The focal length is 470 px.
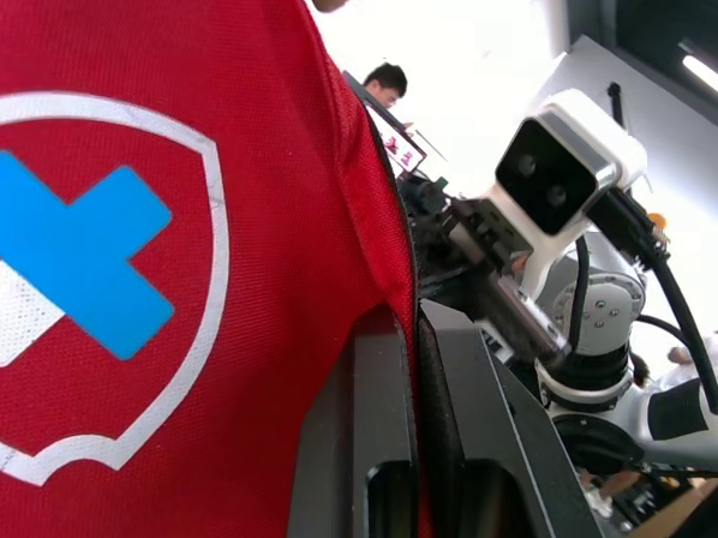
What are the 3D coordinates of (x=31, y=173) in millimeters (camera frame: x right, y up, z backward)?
(-68, 20, -98)

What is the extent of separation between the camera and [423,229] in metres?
0.227

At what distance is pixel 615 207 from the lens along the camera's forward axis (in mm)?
173

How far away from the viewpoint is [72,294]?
0.317ft

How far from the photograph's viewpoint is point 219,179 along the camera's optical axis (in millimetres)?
108

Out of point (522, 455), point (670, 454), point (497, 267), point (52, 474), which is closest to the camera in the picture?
point (522, 455)

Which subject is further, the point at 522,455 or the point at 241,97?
the point at 241,97

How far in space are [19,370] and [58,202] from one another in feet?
0.115

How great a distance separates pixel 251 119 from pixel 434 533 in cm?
9.1

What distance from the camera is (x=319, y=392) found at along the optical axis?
71mm

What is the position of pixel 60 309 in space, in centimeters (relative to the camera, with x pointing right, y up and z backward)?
(-6.1, -0.8, -9.6)

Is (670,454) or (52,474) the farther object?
(670,454)

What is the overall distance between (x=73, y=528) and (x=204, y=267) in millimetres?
59

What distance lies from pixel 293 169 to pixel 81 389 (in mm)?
64

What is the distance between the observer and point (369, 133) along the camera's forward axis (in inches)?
4.02

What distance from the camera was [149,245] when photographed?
0.103 metres

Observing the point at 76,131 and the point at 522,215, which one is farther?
the point at 522,215

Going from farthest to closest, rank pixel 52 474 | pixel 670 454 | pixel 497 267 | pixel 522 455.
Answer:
pixel 670 454
pixel 497 267
pixel 52 474
pixel 522 455

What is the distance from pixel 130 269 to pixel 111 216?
0.012 metres

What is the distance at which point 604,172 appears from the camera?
0.166 meters

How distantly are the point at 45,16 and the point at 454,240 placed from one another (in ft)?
0.538

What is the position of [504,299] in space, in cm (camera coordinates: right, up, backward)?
(6.2, -1.3, -19.8)

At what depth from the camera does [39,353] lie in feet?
0.309
